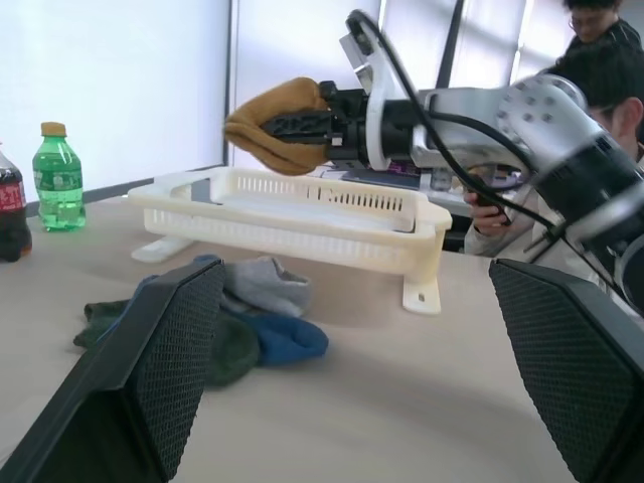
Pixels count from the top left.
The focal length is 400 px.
Looking at this photo, what's the depth of the surface at (489, 146)?
(A) 0.131 m (B) 1.200 m (C) 0.275 m (D) 0.574 m

C

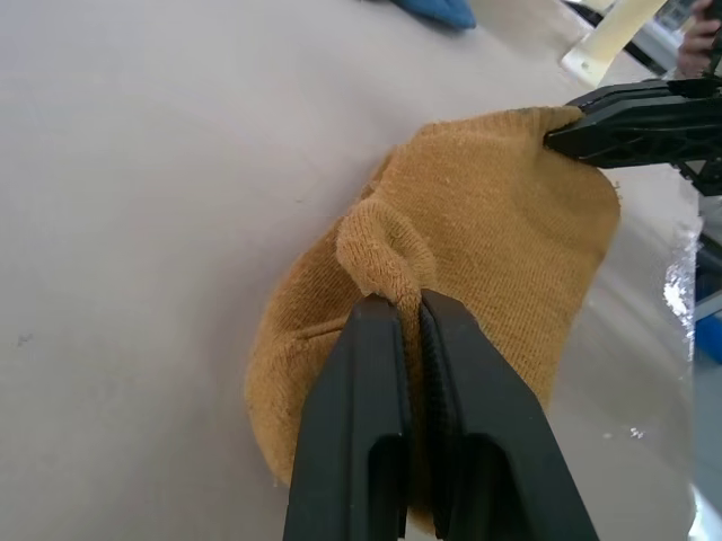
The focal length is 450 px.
Looking at this photo, what's the depth of the surface at (177, 200)?
(A) 0.150 m (B) 0.264 m

A

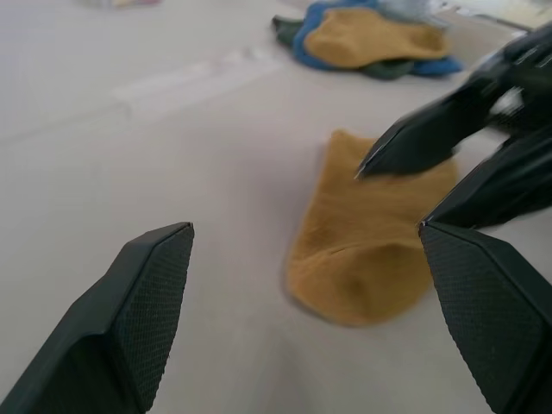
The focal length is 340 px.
Looking at this photo, what's the depth of the surface at (330, 64)?
(A) 0.350 m (B) 0.561 m

A

